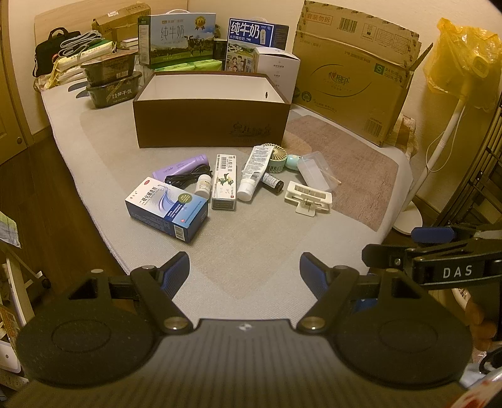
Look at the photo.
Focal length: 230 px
Operator: How wide is the white squeeze tube @ <253, 174>, for grasping purposes?
A) 7 cm B) 4 cm
Robot: B) 4 cm
Operator: Along the viewing direction, how far away is the blue-and-white cardboard medicine box @ <167, 209>?
A) 33 cm B) 72 cm
Robot: A) 33 cm
Operator: Which one is more in the foreground, the small white bottle @ <203, 185> or the open brown cardboard box @ <211, 124>?
A) the open brown cardboard box B) the small white bottle
Robot: B) the small white bottle
Operator: So how far away from us is the white squeeze tube @ <253, 174> in this picture?
A) 43 cm B) 71 cm
Robot: A) 43 cm
